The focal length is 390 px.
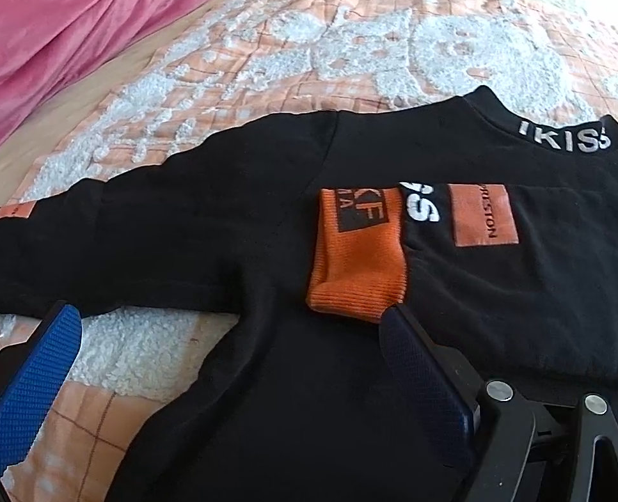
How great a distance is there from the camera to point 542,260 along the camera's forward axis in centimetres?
20.2

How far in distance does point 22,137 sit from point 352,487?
51.6 cm

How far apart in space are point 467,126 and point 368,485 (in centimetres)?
24.2

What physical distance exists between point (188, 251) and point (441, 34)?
0.371 metres

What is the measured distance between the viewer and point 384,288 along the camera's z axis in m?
0.194

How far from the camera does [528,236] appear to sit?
0.215m

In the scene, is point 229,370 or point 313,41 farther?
point 313,41

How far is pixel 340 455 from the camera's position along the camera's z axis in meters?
0.158

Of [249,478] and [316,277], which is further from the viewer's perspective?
[316,277]

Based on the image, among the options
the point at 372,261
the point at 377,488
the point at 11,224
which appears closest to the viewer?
the point at 377,488

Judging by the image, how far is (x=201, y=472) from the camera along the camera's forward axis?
0.151m

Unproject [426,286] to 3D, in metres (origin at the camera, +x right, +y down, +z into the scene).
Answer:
(0.059, 0.018, 0.191)

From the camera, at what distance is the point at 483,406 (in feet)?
0.253

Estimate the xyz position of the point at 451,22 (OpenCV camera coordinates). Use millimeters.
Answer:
(190, -268, 401)

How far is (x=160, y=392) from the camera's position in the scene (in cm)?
19.2

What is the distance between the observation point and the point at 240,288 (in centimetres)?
20.8

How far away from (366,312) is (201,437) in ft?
0.321

